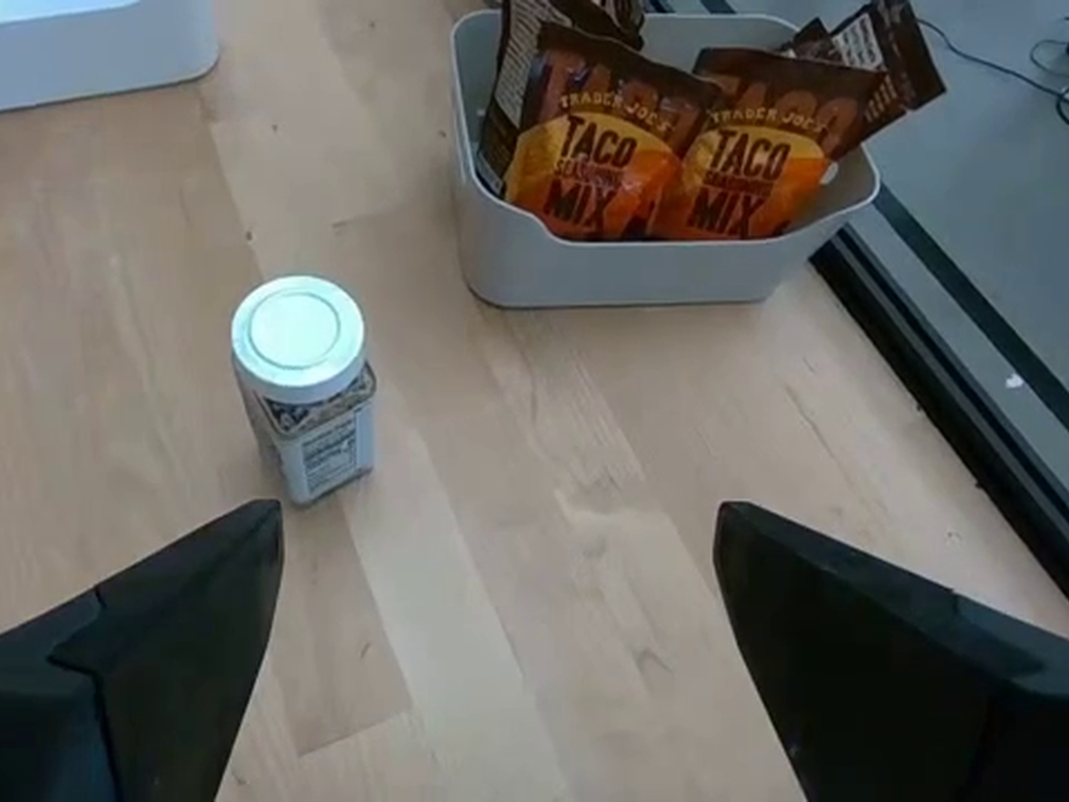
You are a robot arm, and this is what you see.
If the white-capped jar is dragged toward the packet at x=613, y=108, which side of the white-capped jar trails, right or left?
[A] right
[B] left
[B]
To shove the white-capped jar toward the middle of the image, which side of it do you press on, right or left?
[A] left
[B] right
[A]
